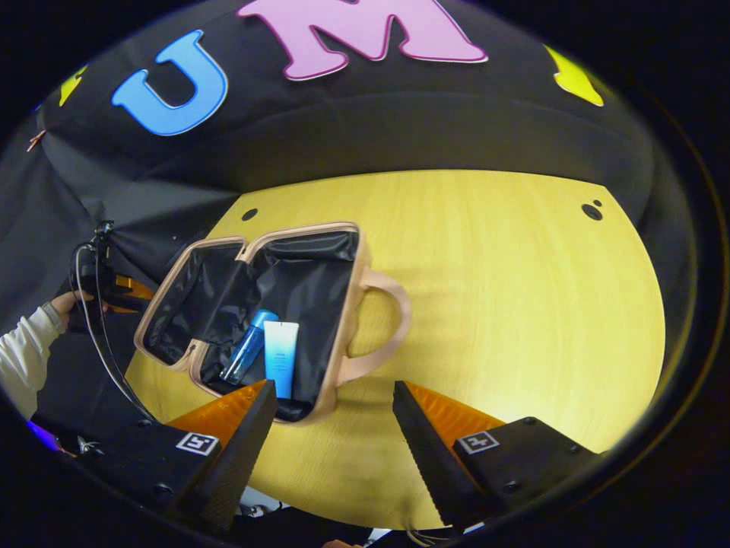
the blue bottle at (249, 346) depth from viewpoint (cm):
33.7
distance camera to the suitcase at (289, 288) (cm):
42.6
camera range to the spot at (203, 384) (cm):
25.7
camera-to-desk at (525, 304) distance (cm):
29.2
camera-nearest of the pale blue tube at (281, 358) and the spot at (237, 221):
pale blue tube at (281, 358)
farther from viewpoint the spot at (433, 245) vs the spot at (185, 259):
spot at (185, 259)
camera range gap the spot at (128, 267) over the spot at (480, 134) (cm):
24.0
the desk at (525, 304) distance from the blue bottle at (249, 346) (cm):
42.1
